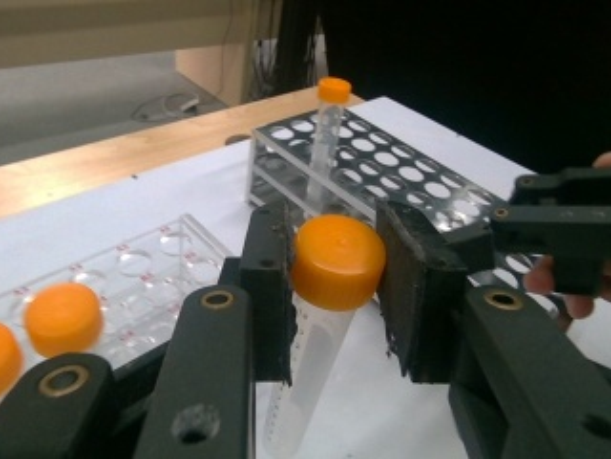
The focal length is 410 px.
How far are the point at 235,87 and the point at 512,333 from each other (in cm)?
190.7

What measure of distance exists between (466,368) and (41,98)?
2.20 metres

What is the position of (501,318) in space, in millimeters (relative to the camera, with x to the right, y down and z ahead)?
(32, 14, 68)

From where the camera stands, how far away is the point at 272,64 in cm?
181.3

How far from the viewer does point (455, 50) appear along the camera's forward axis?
112.2 cm

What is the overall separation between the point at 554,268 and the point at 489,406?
0.13m

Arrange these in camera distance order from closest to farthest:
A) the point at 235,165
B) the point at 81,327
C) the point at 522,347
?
1. the point at 522,347
2. the point at 81,327
3. the point at 235,165

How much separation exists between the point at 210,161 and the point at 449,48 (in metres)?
0.97

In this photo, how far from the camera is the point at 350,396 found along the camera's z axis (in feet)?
0.81

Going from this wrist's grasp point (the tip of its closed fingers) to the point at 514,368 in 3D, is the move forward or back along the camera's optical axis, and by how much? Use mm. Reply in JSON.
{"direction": "back", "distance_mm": 55}

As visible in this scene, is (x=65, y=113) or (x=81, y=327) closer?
(x=81, y=327)

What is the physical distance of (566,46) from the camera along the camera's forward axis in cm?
92.8

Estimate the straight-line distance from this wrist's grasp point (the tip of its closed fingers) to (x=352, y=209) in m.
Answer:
0.20

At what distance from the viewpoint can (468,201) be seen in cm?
29.4

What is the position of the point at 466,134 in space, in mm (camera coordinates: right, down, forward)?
(455, -267, 1185)

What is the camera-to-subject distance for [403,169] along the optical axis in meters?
0.31

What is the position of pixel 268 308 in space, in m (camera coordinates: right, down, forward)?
(-0.007, 0.015, 0.081)

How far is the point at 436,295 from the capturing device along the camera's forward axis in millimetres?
78

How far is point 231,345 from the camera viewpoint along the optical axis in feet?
0.20

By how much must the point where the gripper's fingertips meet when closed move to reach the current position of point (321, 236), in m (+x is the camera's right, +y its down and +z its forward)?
(-0.002, -0.005, -0.007)

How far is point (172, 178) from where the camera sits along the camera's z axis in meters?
0.37

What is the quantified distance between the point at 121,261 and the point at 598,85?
1.06 m

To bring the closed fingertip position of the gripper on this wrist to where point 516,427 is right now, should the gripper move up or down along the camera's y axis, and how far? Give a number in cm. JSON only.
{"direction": "down", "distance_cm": 2.0}

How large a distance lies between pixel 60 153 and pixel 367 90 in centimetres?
117.2

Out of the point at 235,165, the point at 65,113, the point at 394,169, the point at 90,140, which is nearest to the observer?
the point at 394,169

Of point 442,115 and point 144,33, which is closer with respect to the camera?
point 442,115

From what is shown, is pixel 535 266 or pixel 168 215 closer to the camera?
pixel 535 266
